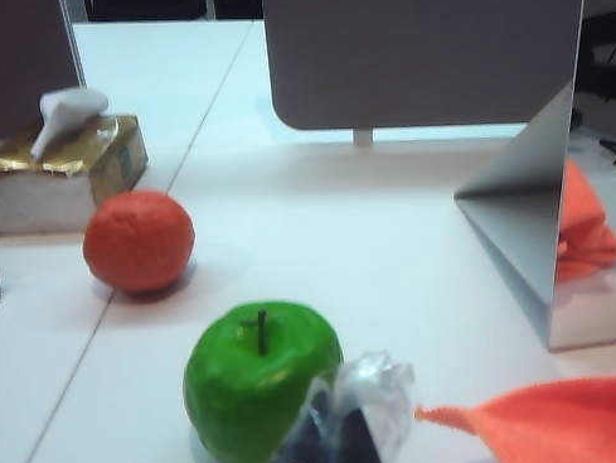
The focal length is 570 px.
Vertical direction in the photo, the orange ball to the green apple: down.
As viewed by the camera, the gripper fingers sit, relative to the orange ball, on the right.
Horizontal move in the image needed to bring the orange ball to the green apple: right.
